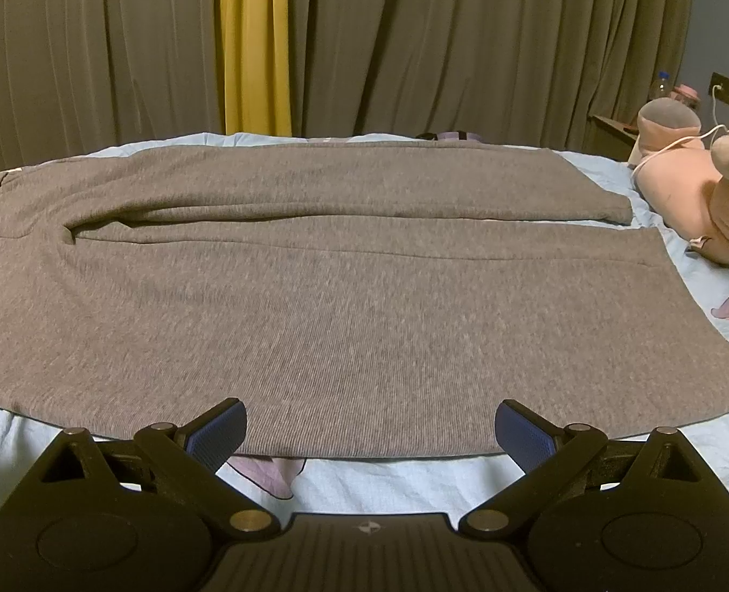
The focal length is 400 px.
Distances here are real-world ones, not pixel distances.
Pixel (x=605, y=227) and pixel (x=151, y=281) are 0.472 m apart.
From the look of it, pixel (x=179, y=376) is 0.226 m from the camera.
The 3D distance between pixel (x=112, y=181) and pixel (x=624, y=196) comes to 0.663 m.
